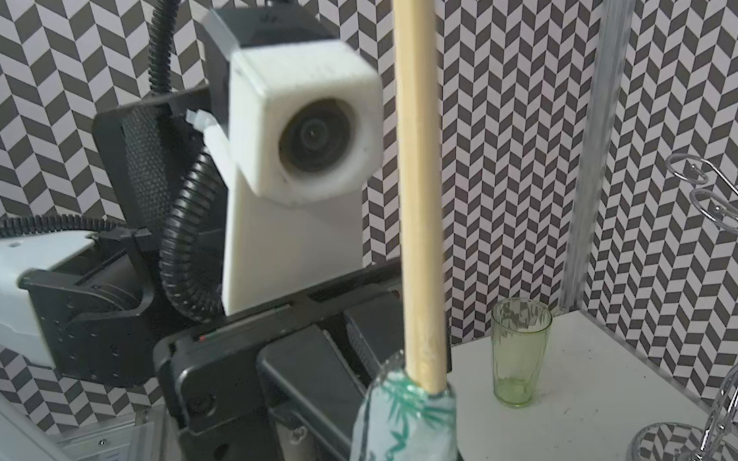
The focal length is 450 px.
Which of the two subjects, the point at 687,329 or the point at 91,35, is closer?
the point at 91,35

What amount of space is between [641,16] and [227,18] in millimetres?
739

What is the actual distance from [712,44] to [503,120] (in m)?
0.261

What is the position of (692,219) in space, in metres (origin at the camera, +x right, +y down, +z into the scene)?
(0.455, -0.014, 0.636)

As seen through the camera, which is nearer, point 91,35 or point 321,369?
point 321,369

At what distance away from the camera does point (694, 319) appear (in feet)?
2.130

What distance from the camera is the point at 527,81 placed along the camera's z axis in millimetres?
684

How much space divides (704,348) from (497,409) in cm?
30.3

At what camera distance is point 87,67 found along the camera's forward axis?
20.02 inches

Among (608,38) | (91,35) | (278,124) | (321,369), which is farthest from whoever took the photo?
(608,38)

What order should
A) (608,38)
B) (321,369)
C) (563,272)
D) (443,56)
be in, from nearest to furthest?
1. (321,369)
2. (443,56)
3. (608,38)
4. (563,272)

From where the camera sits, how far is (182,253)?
147mm

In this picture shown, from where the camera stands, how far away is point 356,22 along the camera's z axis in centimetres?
57.7

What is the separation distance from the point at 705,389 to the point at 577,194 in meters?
0.337

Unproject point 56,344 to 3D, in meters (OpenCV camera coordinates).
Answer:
(-0.156, 0.054, 0.223)

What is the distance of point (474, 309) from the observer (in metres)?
0.813

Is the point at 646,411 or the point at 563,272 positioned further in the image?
the point at 563,272

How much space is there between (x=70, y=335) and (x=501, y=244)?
0.676 metres

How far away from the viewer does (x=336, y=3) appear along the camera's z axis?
56.2cm

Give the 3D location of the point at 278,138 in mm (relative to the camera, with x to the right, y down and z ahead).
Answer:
(-19, -19, 101)

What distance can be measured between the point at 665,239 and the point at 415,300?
2.443 feet

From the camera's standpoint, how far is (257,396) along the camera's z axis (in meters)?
0.133

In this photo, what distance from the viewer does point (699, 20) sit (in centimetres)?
59.1
